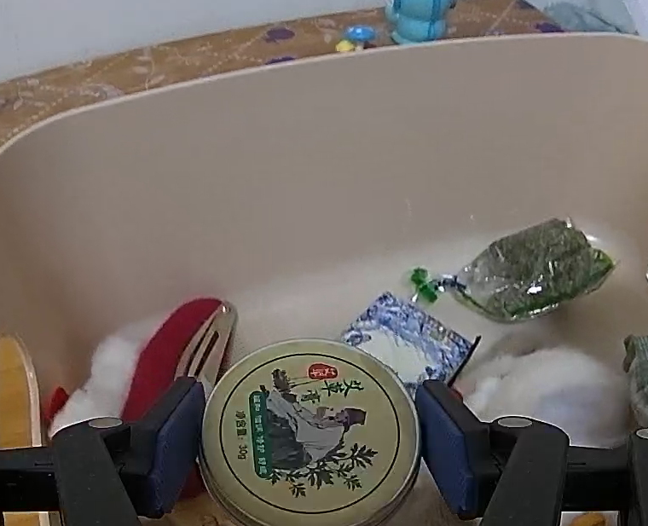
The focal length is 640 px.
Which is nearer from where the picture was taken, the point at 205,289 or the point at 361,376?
the point at 361,376

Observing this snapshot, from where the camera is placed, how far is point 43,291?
0.208 metres

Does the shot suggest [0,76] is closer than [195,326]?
No

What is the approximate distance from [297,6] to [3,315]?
411 millimetres

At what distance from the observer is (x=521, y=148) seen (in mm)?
271

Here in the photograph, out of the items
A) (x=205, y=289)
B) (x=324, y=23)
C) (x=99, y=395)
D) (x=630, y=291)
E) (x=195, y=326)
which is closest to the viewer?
(x=99, y=395)

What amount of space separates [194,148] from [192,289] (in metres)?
0.066

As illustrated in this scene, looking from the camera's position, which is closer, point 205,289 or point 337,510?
point 337,510

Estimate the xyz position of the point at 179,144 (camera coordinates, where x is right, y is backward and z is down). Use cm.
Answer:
(-5.1, -21.7, -4.2)

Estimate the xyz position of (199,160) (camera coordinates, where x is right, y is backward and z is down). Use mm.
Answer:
(-45, -224, -37)

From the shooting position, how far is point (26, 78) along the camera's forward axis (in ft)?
1.465

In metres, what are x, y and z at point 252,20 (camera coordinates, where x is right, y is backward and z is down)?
(-0.058, -0.497, -0.200)

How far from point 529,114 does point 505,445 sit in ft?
0.634

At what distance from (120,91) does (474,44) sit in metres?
0.285

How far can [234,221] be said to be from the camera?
0.246 m

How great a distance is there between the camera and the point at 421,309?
0.911 ft

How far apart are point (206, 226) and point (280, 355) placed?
112 mm

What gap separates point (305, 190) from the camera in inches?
9.81

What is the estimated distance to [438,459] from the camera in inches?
4.72

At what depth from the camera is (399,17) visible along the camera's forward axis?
457 mm

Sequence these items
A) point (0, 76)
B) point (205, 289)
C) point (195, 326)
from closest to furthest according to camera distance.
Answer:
point (195, 326), point (205, 289), point (0, 76)

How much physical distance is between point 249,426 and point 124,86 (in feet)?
1.194

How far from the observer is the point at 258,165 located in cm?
23.4
